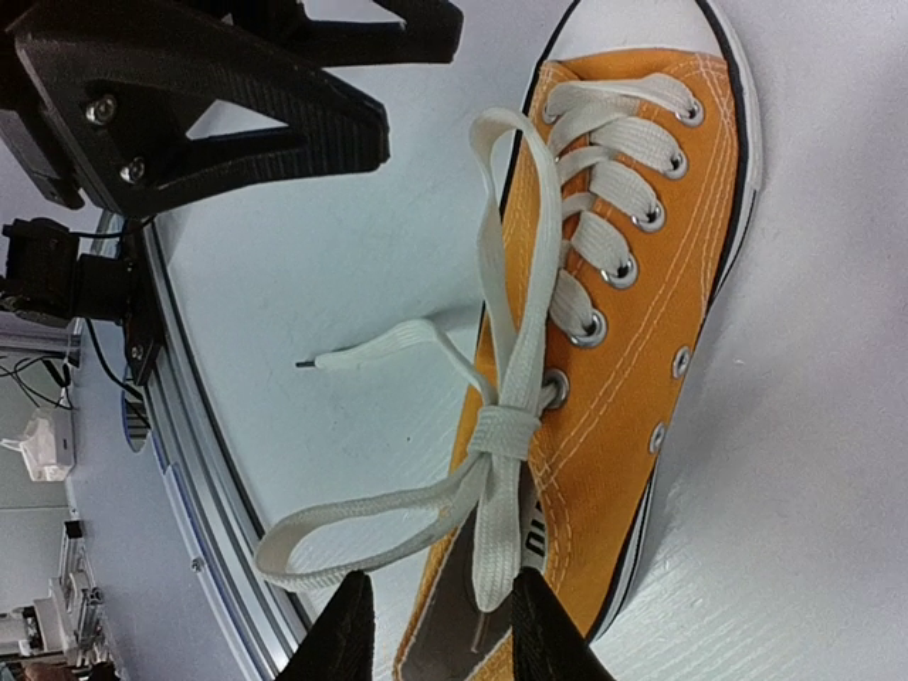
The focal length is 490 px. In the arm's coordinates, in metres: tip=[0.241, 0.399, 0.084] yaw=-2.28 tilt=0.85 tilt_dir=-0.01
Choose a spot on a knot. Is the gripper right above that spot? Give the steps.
Knot: pixel (505, 429)
Where the gripper would land: (475, 575)
Error right in the image ≈ 0.008 m
Error up in the image ≈ 0.033 m
Image right, in the arm's axes = (cos(yaw), sin(yaw)) = (cos(-2.28), sin(-2.28)) = (-0.651, -0.759)
Image up, in the arm's axes = (-sin(yaw), cos(yaw)) = (0.759, -0.651)
Move = error right * image right + error up * image up = 0.008 * (-0.651, -0.759) + 0.033 * (0.759, -0.651) = (0.020, -0.028) m
New position = tip + move = (0.241, 0.399) + (0.020, -0.028) = (0.261, 0.371) m
Length of the move = sqrt(0.020^2 + (-0.028)^2) = 0.034 m
Lined up (within 0.02 m)? 0.034 >= 0.02, so no
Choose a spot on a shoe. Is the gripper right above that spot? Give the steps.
Shoe: pixel (606, 263)
Where the gripper would land: (475, 575)
Error right in the image ≈ 0.025 m
Error up in the image ≈ 0.070 m
Image right, in the arm's axes = (cos(yaw), sin(yaw)) = (cos(-2.28), sin(-2.28)) = (-0.651, -0.759)
Image up, in the arm's axes = (-sin(yaw), cos(yaw)) = (0.759, -0.651)
Move = error right * image right + error up * image up = 0.025 * (-0.651, -0.759) + 0.070 * (0.759, -0.651) = (0.037, -0.065) m
New position = tip + move = (0.241, 0.399) + (0.037, -0.065) = (0.278, 0.334) m
Length of the move = sqrt(0.037^2 + (-0.065)^2) = 0.075 m
Lined up (within 0.02 m)? 0.075 >= 0.02, so no
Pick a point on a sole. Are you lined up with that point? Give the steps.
Sole: pixel (748, 180)
Where the gripper would land: (475, 575)
Error right in the image ≈ 0.064 m
Error up in the image ≈ 0.099 m
Image right, in the arm's axes = (cos(yaw), sin(yaw)) = (cos(-2.28), sin(-2.28)) = (-0.651, -0.759)
Image up, in the arm's axes = (-sin(yaw), cos(yaw)) = (0.759, -0.651)
Move = error right * image right + error up * image up = 0.064 * (-0.651, -0.759) + 0.099 * (0.759, -0.651) = (0.033, -0.113) m
New position = tip + move = (0.241, 0.399) + (0.033, -0.113) = (0.274, 0.286) m
Length of the move = sqrt(0.033^2 + (-0.113)^2) = 0.118 m
Lined up (within 0.02 m)? 0.118 >= 0.02, so no
